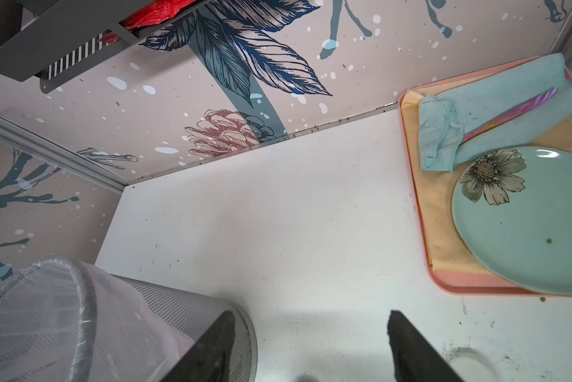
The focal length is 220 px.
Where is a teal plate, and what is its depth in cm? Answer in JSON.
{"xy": [539, 202], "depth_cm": 31.3}
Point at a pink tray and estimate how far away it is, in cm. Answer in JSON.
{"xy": [455, 283], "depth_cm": 31.6}
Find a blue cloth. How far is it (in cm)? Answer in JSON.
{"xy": [455, 111], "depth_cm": 40.6}
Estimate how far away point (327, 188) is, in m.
0.46
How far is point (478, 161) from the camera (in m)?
0.35
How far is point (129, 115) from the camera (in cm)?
55.1
